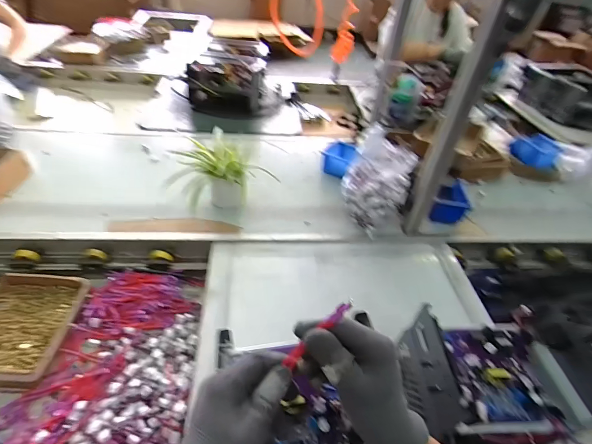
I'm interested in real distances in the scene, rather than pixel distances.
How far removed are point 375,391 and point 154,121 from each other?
4.063 feet

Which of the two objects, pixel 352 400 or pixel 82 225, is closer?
pixel 352 400

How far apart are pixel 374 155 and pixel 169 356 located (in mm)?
659

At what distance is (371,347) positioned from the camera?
11.67 inches

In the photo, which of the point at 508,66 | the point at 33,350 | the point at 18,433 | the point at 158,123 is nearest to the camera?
the point at 18,433

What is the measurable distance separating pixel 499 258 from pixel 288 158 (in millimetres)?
684

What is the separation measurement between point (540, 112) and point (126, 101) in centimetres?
197.3

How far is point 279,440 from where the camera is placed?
0.386 m

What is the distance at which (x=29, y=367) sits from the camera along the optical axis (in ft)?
1.985

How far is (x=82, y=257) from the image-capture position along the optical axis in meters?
0.789

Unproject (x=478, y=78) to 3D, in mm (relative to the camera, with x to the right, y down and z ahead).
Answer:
(343, -269, 629)

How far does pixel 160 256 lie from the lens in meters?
0.804

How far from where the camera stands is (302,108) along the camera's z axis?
1.651 meters

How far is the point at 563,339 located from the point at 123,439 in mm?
690

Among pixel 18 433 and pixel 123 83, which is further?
pixel 123 83

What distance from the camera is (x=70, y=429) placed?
559 millimetres

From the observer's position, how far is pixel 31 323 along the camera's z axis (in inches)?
26.57

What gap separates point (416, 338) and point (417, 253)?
1.216 feet

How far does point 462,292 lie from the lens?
0.755m

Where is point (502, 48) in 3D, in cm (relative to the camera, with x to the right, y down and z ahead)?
(38.1, -32.1, 62.0)

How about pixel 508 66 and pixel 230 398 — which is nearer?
pixel 230 398

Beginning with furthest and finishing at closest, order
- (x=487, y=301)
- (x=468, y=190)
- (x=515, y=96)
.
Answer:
(x=515, y=96)
(x=468, y=190)
(x=487, y=301)

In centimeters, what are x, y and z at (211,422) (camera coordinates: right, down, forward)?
(-6.8, 16.1, 27.0)
